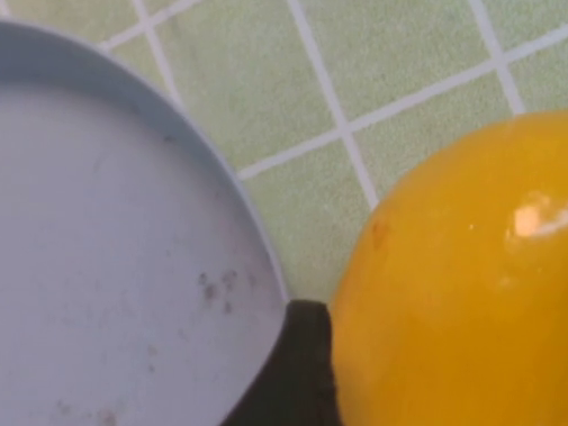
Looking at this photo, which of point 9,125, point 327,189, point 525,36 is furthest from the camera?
point 9,125

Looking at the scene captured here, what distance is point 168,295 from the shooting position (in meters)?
0.204

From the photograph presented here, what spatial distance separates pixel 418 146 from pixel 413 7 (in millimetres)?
36

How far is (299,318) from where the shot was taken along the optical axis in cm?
10.3

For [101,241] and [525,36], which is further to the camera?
[101,241]

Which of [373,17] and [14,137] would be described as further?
[14,137]

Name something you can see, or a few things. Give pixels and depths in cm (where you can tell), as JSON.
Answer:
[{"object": "mango", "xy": [495, 305]}, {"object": "grey-blue plate", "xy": [69, 271], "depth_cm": 21.5}]

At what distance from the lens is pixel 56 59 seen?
7.79 inches

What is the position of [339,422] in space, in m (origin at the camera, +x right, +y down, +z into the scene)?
(0.006, 0.023, 0.073)

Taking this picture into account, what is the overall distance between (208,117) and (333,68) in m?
0.040

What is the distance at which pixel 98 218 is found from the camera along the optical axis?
20.9 cm

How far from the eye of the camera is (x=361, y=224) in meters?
0.190

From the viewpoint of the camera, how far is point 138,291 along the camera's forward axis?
20.7cm

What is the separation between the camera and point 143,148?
20.0 centimetres

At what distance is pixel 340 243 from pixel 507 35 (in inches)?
2.73

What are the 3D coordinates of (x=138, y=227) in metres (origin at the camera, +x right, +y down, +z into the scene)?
(-0.044, 0.004, 0.205)

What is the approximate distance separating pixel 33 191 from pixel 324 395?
6.39 inches

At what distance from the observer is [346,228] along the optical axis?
7.55 inches
